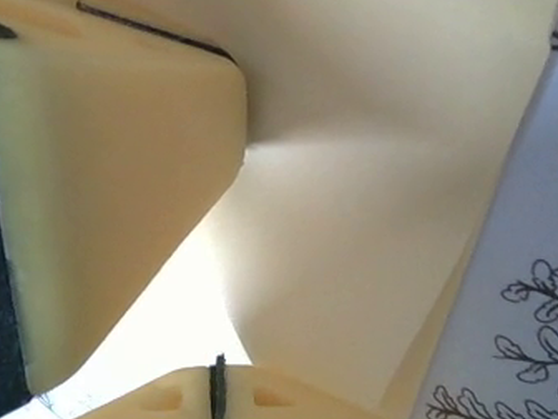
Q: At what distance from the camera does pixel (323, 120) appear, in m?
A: Pixel (323, 120) sits about 0.081 meters away.
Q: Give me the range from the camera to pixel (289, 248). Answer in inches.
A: The camera is 3.6 inches from pixel (289, 248).
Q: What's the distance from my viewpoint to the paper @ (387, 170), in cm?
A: 7.9 centimeters.
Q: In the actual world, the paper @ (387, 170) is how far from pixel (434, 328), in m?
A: About 0.021 meters, straight-line.
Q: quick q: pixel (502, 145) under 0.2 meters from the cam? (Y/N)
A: Y.
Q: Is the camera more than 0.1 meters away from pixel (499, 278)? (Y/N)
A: N.
